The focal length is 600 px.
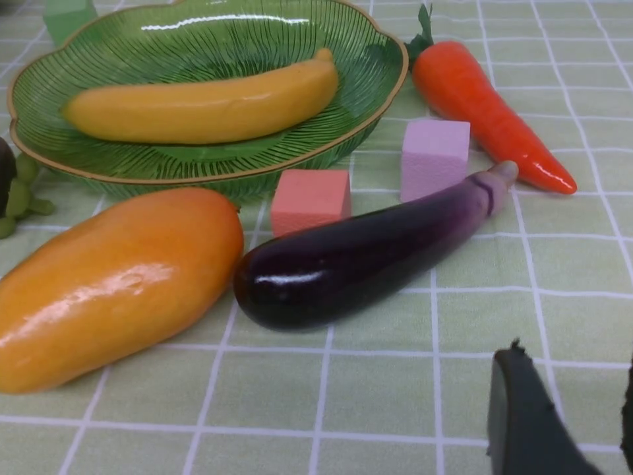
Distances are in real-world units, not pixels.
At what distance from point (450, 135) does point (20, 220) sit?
0.247m

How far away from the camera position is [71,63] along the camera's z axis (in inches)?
16.30

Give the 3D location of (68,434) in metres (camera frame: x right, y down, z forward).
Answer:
(-0.099, 0.079, 0.245)

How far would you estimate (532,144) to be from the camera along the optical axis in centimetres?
32.6

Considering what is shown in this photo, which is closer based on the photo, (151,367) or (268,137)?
(151,367)

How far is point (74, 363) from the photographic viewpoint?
23.7 cm

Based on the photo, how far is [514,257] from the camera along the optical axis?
29.4cm

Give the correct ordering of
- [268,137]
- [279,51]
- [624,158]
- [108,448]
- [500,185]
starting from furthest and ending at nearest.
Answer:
1. [279,51]
2. [268,137]
3. [624,158]
4. [500,185]
5. [108,448]

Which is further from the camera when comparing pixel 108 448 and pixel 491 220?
pixel 491 220

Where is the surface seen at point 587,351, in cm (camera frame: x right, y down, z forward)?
(11.5, 4.8, 24.9)

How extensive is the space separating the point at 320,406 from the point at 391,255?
0.232 feet

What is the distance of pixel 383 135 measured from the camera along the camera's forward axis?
386 millimetres

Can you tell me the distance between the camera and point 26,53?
0.515 m

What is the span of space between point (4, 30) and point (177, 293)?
43.4 cm

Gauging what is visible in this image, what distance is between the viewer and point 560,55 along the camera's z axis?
1.445 feet

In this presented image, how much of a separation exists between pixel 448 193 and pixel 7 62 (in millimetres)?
400

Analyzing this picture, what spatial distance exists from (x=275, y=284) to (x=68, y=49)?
267 mm

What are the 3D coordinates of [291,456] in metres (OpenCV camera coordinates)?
(-0.010, 0.084, 0.228)

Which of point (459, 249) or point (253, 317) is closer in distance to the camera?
point (253, 317)

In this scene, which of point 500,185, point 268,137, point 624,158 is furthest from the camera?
point 268,137

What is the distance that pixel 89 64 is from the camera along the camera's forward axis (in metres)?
0.425

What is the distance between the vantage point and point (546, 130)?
0.372 meters

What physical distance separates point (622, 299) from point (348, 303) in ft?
0.417
